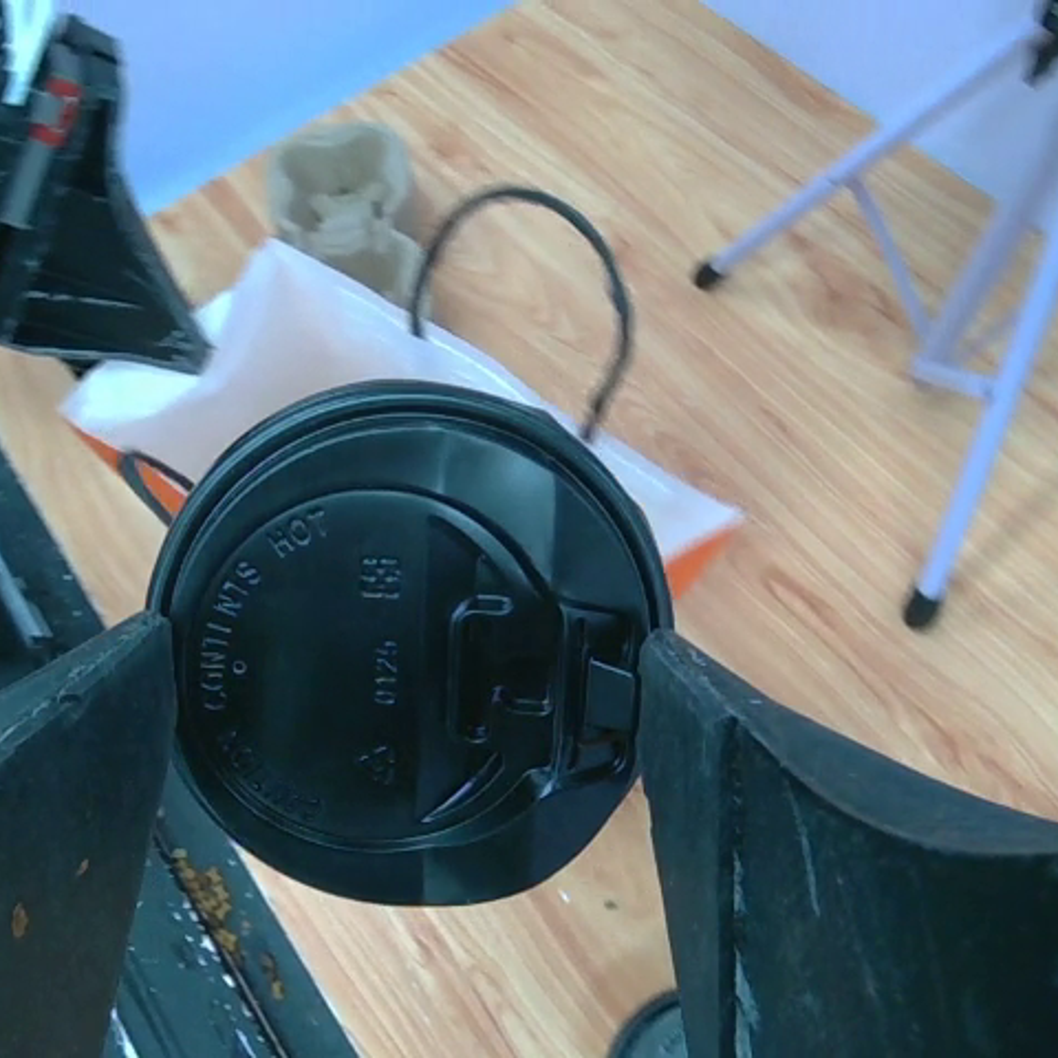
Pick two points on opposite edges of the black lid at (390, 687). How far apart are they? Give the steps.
True span ≈ 8.3 cm
Opposite edges: (341, 893), (463, 390)
Span in the image = √((463 − 341)² + (893 − 390)²) = 518 px
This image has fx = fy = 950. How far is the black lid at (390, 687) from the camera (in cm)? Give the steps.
Distance from the camera = focal length × true span ÷ span in the image = 950 × 8.3 ÷ 518 = 15.2 cm
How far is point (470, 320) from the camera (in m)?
0.708
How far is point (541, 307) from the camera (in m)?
0.706
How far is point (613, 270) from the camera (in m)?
0.699
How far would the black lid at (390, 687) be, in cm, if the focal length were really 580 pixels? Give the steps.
Distance from the camera = focal length × true span ÷ span in the image = 580 × 8.3 ÷ 518 = 9.3 cm
